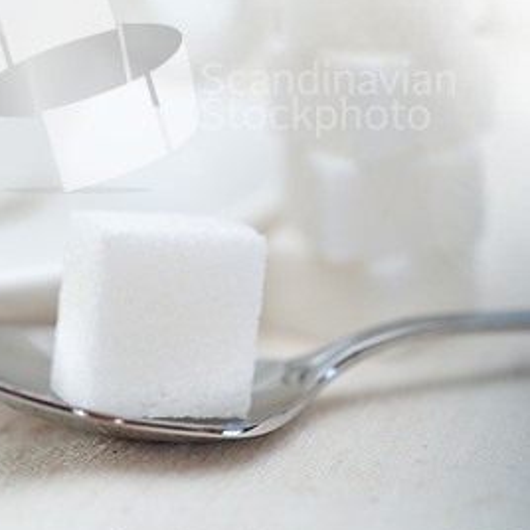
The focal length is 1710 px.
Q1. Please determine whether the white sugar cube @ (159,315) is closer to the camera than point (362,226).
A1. yes

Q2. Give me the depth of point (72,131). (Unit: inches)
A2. Point (72,131) sits about 6.7 inches away.

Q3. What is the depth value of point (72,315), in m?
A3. The depth is 0.143 metres.

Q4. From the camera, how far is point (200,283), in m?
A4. Around 0.140 metres.

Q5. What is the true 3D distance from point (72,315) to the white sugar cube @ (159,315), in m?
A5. Around 0.008 metres, point to point.

